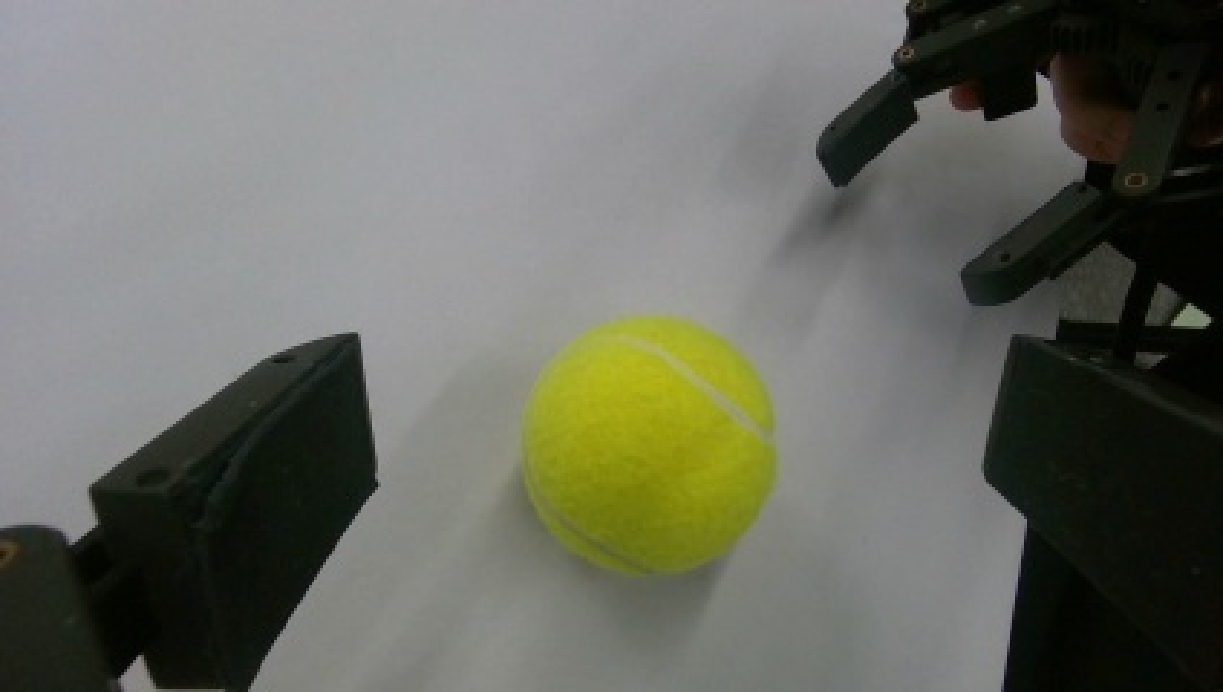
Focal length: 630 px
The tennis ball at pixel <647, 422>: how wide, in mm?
59 mm
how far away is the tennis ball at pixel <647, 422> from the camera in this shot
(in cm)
13.6 cm
